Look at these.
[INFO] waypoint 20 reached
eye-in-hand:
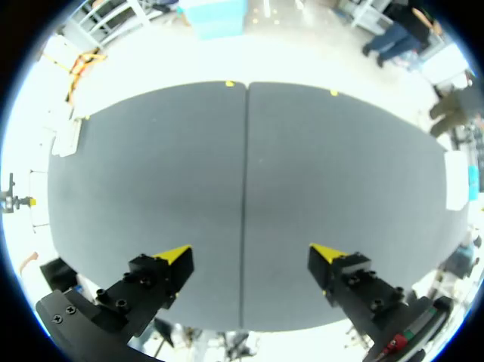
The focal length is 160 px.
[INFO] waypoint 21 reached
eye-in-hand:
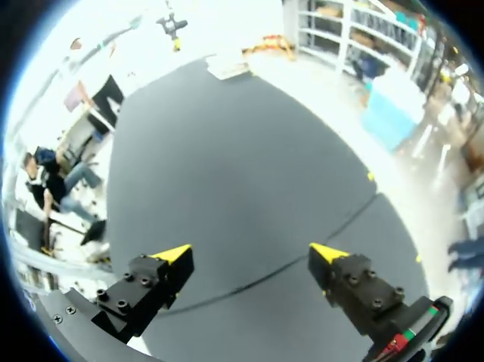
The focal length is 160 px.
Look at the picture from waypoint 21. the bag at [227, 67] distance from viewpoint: 21.0 inches.
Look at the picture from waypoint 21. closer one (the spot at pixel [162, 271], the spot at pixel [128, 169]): The spot at pixel [162, 271].
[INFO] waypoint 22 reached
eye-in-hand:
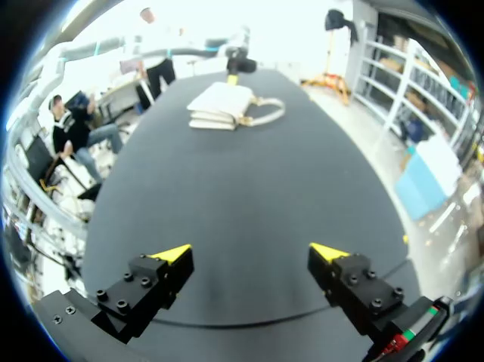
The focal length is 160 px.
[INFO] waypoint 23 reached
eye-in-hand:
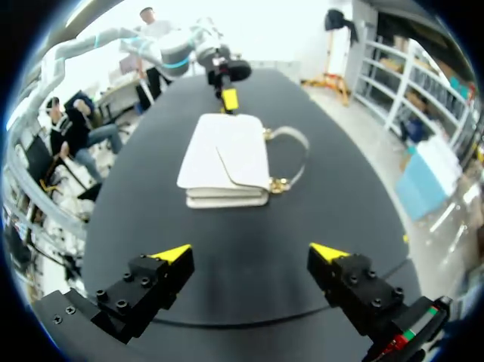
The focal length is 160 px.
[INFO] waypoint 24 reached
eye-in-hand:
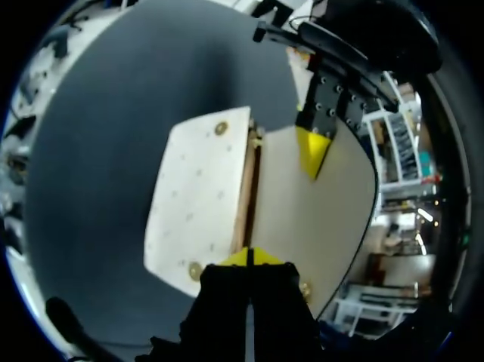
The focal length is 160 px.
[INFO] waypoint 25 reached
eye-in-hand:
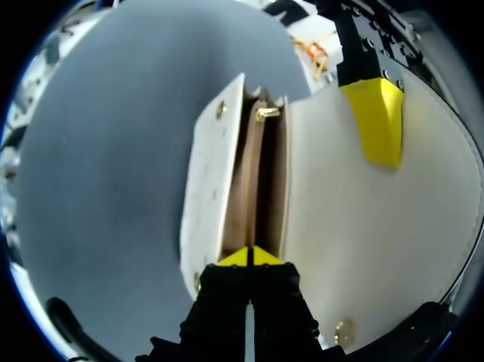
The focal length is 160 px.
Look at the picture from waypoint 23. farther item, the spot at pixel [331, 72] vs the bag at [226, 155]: The spot at pixel [331, 72].
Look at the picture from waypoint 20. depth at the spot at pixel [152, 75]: 13.0 inches.
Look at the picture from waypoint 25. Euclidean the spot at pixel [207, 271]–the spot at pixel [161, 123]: 8.0 inches.
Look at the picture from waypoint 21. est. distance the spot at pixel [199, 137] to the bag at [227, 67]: 15.4 inches.
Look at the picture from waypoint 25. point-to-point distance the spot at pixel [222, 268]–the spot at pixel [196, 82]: 10.8 inches.
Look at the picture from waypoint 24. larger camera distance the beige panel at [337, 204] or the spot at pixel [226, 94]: The spot at pixel [226, 94].
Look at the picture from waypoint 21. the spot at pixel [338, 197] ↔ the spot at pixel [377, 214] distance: 4.4 inches.
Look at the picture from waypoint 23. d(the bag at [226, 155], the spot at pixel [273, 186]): 3.7 inches.
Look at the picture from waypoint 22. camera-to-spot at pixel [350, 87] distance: 99.9 inches.
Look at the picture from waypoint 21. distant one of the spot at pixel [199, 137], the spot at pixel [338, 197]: The spot at pixel [199, 137].
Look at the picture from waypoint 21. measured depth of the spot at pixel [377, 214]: 10.9 inches.
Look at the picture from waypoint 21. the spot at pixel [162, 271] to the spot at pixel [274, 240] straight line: 9.3 inches.
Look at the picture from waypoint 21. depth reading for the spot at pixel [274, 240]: 11.0 inches.
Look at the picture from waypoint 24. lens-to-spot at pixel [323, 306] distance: 2.9 inches.
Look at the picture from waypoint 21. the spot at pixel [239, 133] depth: 15.8 inches.
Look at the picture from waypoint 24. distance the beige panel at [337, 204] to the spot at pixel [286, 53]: 30.5 inches.
